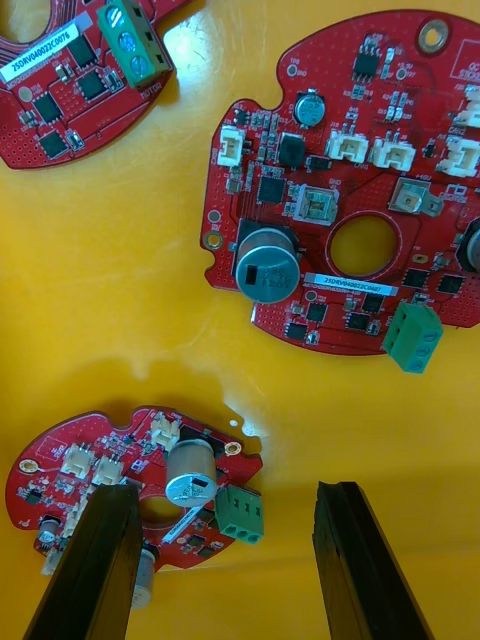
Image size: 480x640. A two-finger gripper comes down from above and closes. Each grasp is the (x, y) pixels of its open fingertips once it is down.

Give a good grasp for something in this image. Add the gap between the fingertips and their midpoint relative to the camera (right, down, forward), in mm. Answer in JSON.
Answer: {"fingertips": [[358, 321], [456, 341]], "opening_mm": 31, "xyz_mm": [54, 6, 118]}

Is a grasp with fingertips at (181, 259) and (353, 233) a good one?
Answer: Yes

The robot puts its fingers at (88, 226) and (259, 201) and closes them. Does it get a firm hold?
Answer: No

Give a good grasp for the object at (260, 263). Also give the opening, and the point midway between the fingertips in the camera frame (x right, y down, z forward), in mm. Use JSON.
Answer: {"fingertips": [[199, 260], [335, 253]], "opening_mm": 38, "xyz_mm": [10, -15, 109]}

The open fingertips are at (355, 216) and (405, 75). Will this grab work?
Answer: Yes

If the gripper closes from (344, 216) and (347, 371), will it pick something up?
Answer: No

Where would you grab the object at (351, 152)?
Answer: [[350, 206], [387, 84]]

